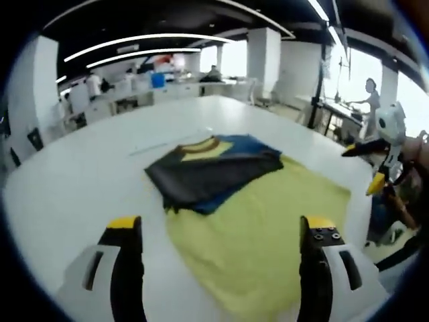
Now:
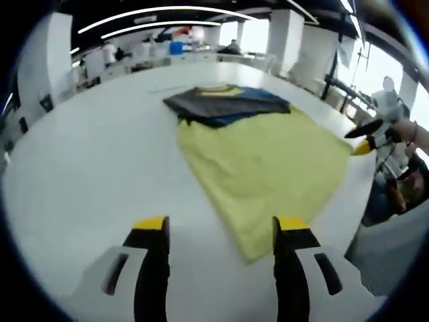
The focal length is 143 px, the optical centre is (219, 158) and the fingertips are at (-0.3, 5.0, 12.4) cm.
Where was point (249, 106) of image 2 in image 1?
[238, 173]
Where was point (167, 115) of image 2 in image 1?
[150, 190]
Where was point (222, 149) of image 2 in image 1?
[216, 243]
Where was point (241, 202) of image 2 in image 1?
[239, 299]
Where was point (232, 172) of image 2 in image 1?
[229, 270]
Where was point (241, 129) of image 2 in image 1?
[233, 208]
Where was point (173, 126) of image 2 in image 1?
[159, 208]
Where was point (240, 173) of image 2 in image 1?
[236, 271]
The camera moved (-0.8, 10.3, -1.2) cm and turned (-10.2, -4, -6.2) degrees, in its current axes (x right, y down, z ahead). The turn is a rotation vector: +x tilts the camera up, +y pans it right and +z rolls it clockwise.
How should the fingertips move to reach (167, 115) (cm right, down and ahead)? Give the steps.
In image 1: (150, 190)
Lens distortion: too large to triangulate
Depth ~ 27.0 cm
Right of the camera ~ -10.8 cm
Down from the camera ~ -8.7 cm
Offset = (right, down, depth) - fingertips = (-10.8, -8.7, 27.0) - (-0.3, 5.0, 12.4) = (-10.5, -13.7, 14.6) cm
Between the fingers? no
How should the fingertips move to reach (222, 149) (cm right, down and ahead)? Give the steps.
In image 1: (216, 243)
Lens distortion: too large to triangulate
Depth ~ 20.5 cm
Right of the camera = (x - centre x) * depth / focal length = (222 - 219) * 20.5 / 143 = 0.4 cm
Down from the camera = (y - centre y) * depth / focal length = (149 - 158) * 20.5 / 143 = -1.3 cm
Offset = (right, down, depth) - fingertips = (0.4, -1.3, 20.5) - (-0.3, 5.0, 12.4) = (0.7, -6.3, 8.1) cm
Between the fingers? no
